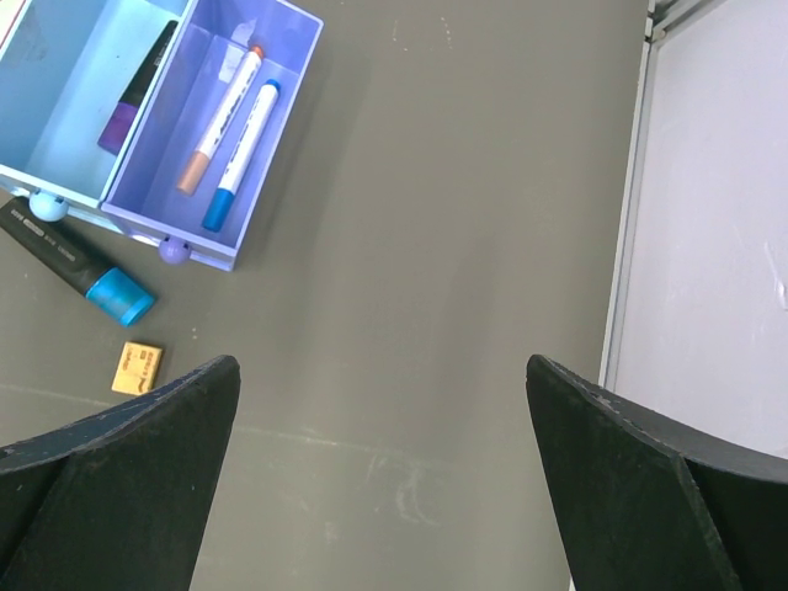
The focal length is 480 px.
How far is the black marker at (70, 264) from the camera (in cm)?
30.1
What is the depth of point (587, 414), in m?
0.10
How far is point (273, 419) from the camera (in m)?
0.35
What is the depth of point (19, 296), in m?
0.31
